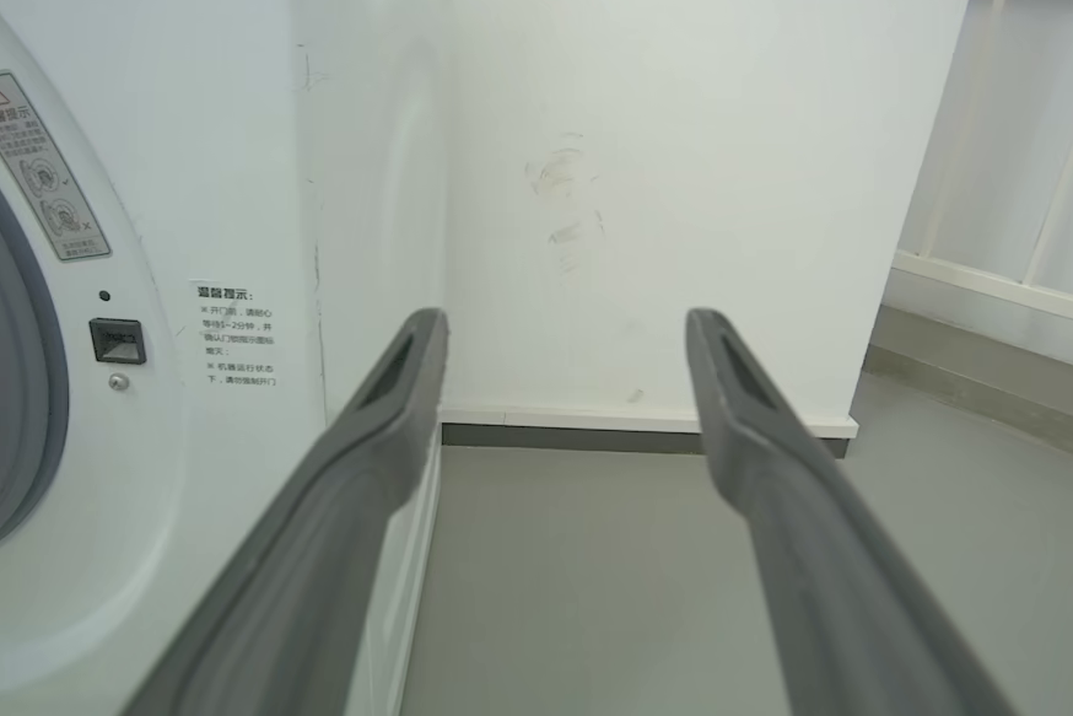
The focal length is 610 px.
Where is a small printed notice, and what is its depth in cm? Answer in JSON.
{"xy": [235, 318], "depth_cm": 26.3}
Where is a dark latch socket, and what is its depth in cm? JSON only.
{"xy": [114, 333], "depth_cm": 28.5}
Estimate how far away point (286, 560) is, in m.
0.066
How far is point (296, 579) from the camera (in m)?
0.065
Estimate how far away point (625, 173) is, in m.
0.881
